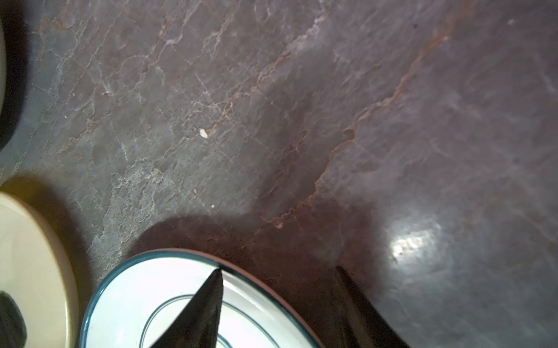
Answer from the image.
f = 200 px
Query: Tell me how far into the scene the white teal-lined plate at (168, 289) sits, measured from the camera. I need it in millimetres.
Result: 111 millimetres, roughly.
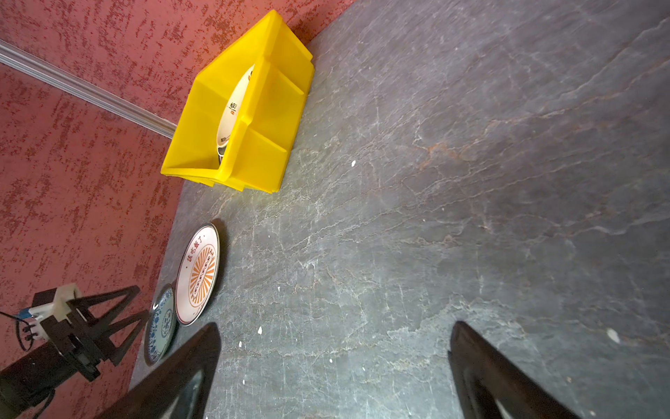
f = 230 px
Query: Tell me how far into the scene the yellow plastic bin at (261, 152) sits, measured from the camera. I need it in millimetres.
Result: 338 millimetres, roughly.
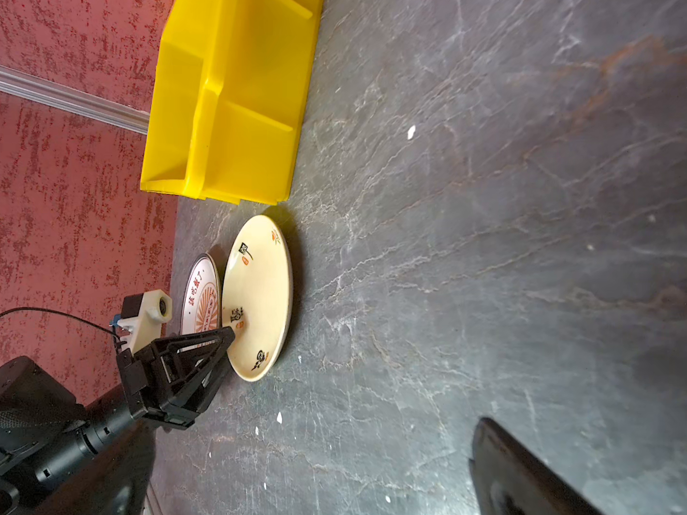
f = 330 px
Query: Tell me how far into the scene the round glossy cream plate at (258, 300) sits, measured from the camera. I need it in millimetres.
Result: 333 millimetres, roughly.
